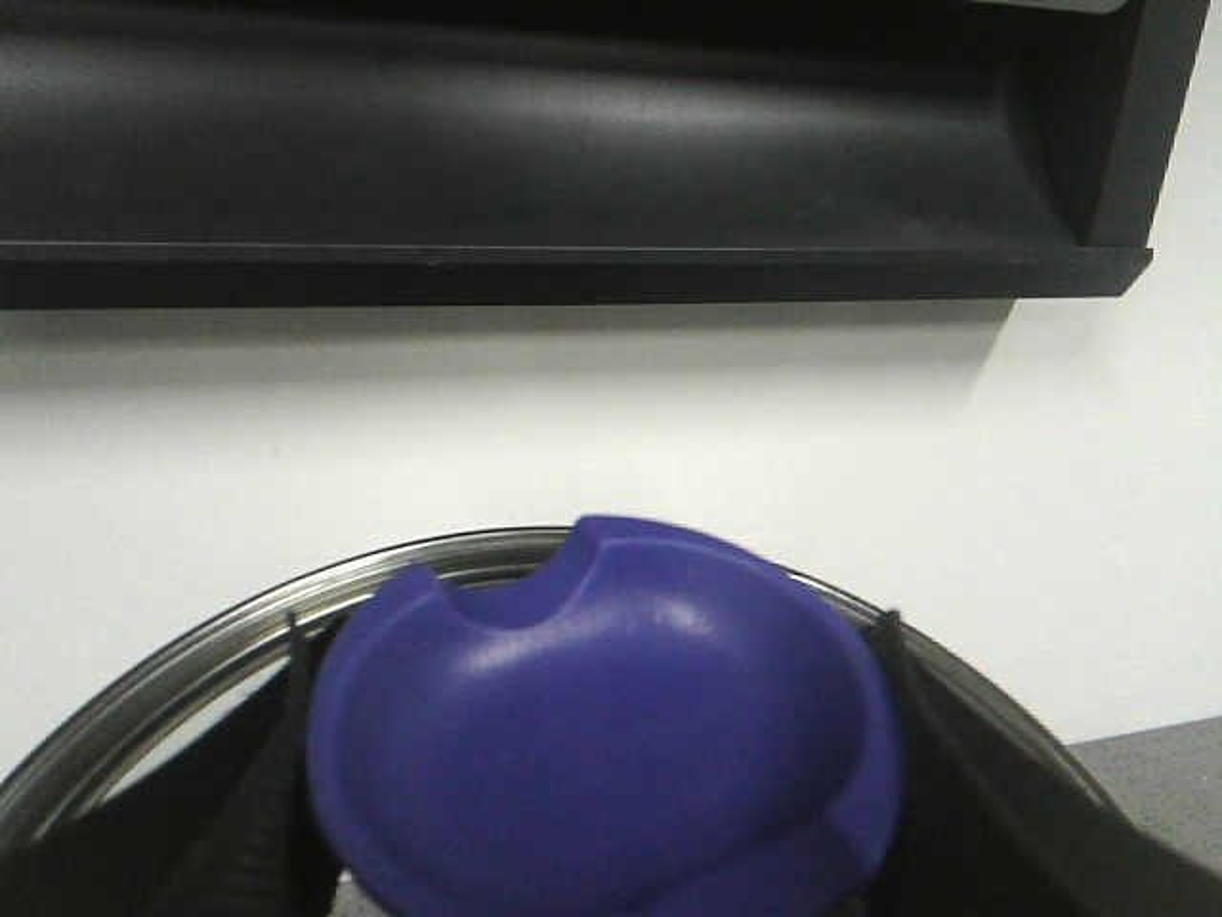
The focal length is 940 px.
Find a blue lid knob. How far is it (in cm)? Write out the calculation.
Position in the image: (646, 730)
Edge pixels: (312, 717), (896, 717)
Apparent span = 896 − 312 = 584 px
Actual span ≈ 5.6 cm
Depth = focal length × actual span ÷ apparent span = 940 × 5.6 ÷ 584 = 9.0 cm
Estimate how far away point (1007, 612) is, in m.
0.549
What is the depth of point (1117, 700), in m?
0.601
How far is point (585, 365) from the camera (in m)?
0.426
